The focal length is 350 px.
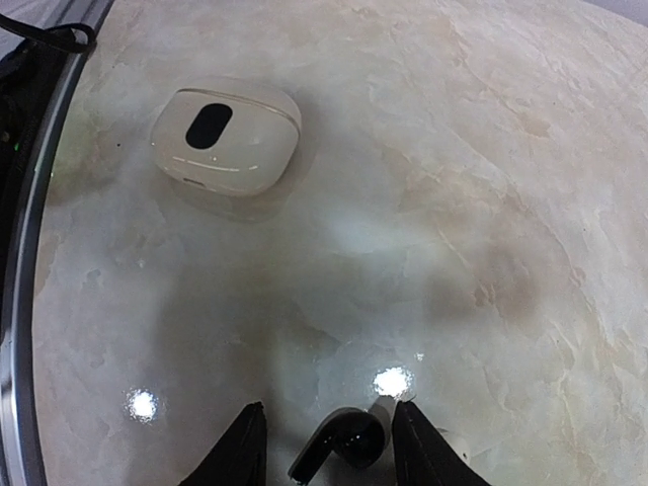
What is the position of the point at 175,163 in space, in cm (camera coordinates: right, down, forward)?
(-5.0, -2.6, 10.7)

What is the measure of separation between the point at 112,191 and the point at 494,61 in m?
0.206

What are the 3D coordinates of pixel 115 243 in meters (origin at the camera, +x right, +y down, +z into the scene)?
(-0.079, 0.001, 0.114)

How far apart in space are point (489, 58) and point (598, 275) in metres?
0.131

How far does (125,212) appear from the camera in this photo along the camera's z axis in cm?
11.8

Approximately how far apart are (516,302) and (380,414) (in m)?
0.065

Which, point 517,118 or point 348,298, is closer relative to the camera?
point 348,298

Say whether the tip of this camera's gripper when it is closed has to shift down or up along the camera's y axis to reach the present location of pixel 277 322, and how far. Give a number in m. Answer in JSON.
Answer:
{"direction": "up", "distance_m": 0.027}

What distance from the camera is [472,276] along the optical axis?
11.7 cm

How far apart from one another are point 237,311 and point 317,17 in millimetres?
161

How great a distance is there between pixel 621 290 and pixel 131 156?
22.7 cm

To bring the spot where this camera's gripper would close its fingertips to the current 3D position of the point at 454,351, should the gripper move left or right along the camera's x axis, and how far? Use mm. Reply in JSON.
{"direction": "right", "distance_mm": 42}

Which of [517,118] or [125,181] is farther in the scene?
[517,118]

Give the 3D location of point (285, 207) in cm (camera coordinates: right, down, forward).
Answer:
(-1.4, -1.2, 12.2)

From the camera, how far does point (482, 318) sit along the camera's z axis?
11.1cm

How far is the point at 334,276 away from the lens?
114 millimetres

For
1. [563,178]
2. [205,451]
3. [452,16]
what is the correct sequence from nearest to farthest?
1. [205,451]
2. [563,178]
3. [452,16]

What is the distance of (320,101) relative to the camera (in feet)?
0.464

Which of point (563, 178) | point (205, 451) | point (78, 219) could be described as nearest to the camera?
point (205, 451)

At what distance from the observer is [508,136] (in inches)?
5.61

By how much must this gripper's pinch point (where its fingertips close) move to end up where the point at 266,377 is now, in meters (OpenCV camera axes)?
(-0.020, -0.010, 0.008)

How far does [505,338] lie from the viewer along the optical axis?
0.357 ft

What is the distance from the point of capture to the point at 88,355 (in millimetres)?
98

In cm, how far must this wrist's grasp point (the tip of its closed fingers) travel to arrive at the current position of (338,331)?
2.8

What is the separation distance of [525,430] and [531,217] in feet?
0.279

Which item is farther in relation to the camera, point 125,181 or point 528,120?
point 528,120

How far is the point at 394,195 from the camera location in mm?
127
